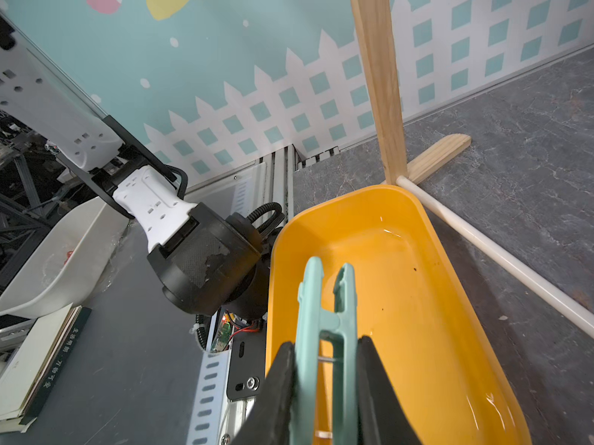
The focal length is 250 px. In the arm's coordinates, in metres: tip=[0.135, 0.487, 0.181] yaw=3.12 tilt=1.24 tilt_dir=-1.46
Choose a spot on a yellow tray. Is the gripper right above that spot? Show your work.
Yellow tray: pixel (414, 291)
Where the gripper would land: (322, 361)
Offset right in the image ≈ 0.042 m
Offset up in the image ≈ 0.099 m
Image right, in the arm's axes = (cos(yaw), sin(yaw)) = (cos(3.12), sin(3.12)) = (-1.000, 0.022)
Image up, in the arm's axes = (-sin(yaw), cos(yaw)) = (-0.022, -1.000)
Move = offset right · image right + offset up · image up = 0.042 · (-1.000, 0.022) + 0.099 · (-0.022, -1.000) = (-0.044, -0.098) m
New position = tip + move = (0.135, 0.487) + (-0.044, -0.098) = (0.091, 0.389) m
Length of the move = √((-0.044)² + (-0.098)²) = 0.107 m
Lined up (within 0.02 m)? 0.107 ≥ 0.02, so no
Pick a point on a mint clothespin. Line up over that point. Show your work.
Mint clothespin: pixel (308, 296)
Where the gripper would land: (322, 361)
Offset right in the image ≈ 0.002 m
Offset up in the image ≈ 0.015 m
Image right, in the arm's axes = (cos(yaw), sin(yaw)) = (cos(3.12), sin(3.12)) = (-1.000, 0.022)
Image up, in the arm's axes = (-sin(yaw), cos(yaw)) = (-0.022, -1.000)
Move = offset right · image right + offset up · image up = 0.002 · (-1.000, 0.022) + 0.015 · (-0.022, -1.000) = (-0.002, -0.015) m
New position = tip + move = (0.135, 0.487) + (-0.002, -0.015) = (0.133, 0.472) m
Length of the move = √((-0.002)² + (-0.015)²) = 0.015 m
Lined up already (within 0.02 m)? 0.015 < 0.02, so yes
